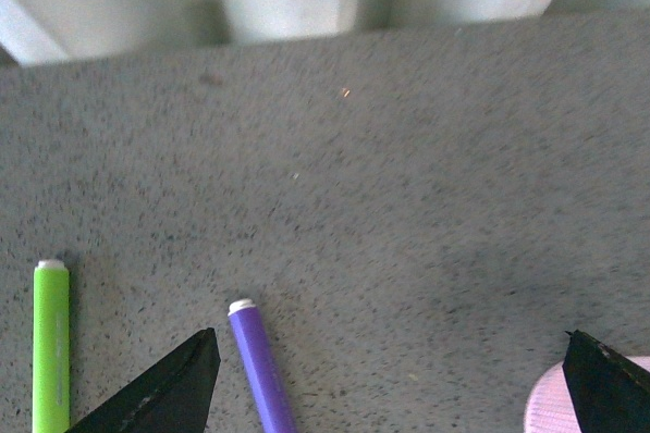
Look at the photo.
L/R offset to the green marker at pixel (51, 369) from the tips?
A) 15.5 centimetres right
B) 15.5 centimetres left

B

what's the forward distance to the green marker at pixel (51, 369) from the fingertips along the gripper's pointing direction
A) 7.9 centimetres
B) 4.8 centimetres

A

